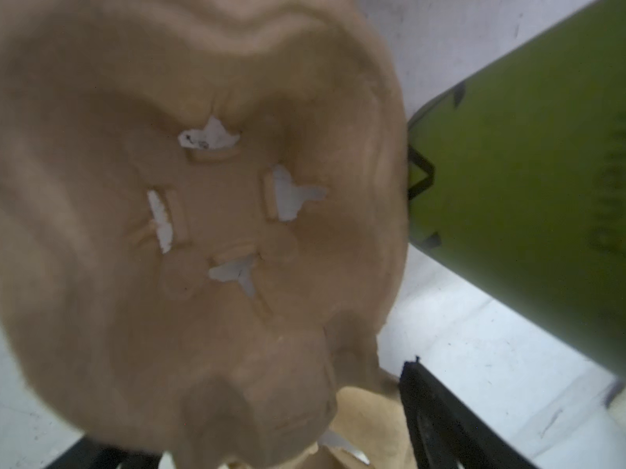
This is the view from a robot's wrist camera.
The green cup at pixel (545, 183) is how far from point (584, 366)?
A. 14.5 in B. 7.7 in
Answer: B
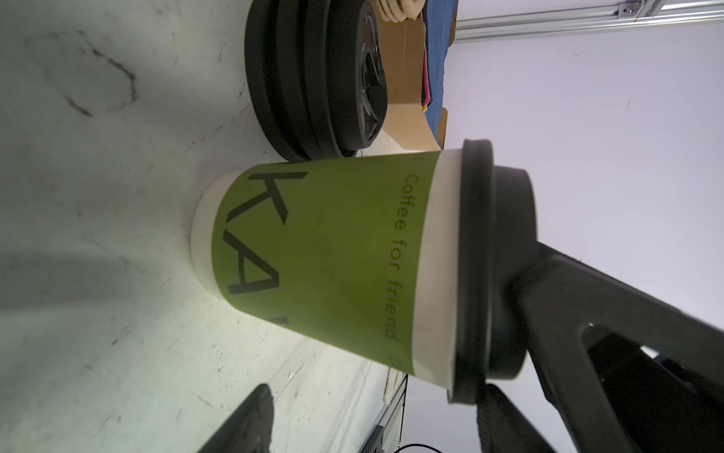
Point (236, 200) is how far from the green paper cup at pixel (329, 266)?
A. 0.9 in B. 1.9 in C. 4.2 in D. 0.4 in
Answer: B
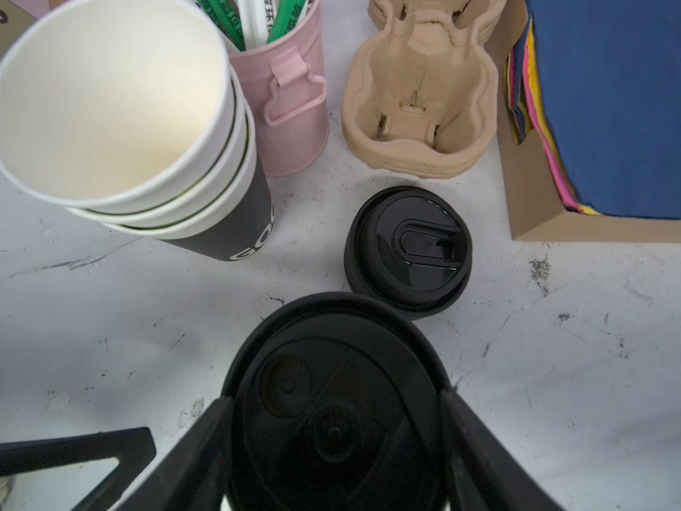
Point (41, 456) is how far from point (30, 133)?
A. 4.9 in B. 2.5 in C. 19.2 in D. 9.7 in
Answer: A
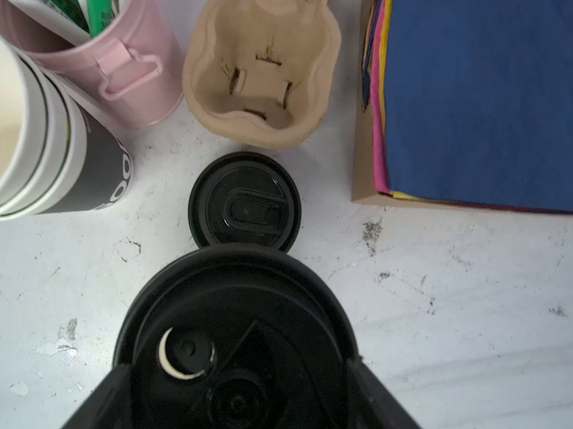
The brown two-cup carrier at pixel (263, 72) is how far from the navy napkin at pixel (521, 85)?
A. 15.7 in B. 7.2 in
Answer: B
